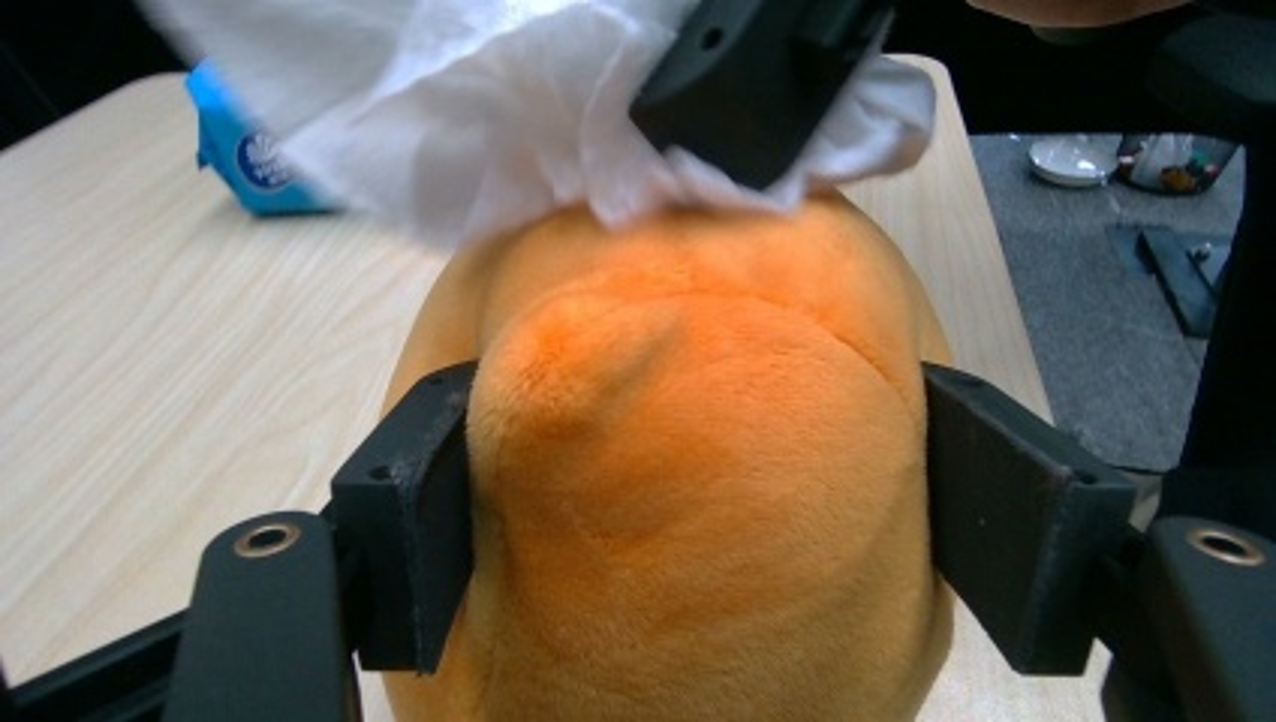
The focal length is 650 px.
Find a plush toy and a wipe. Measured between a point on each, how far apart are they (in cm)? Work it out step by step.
Plush toy: pixel (705, 585), depth ≈ 7.0 cm
Wipe: pixel (440, 106), depth ≈ 7.6 cm
Difference in the image plane ≈ 6.2 cm
Depth difference = 7.6 - 7.0 = 0.6 cm
Distance = √(difference in the image plane² + depth difference²) = √(6.2² + 0.6²) = 6.2 cm
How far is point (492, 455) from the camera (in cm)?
7.4
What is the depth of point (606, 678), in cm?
7.2
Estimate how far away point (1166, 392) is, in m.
1.01
